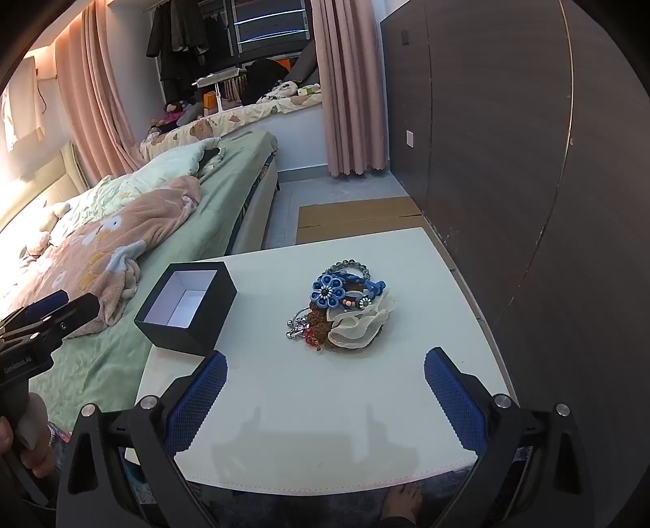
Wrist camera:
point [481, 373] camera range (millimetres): 218
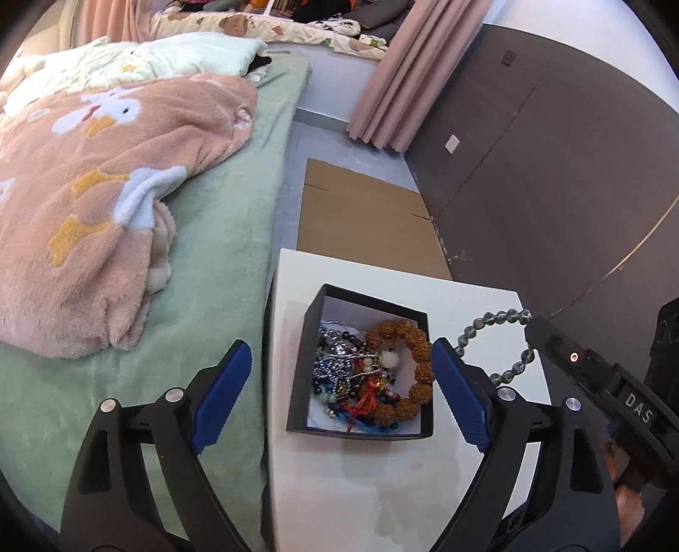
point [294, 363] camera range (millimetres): 226
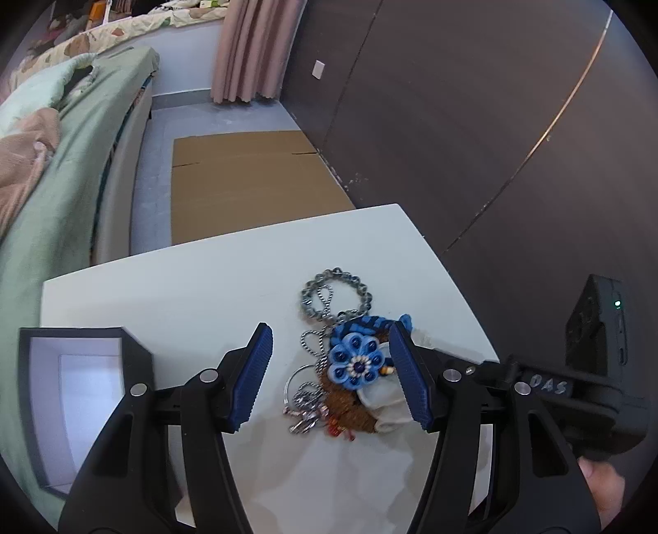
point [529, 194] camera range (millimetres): 428
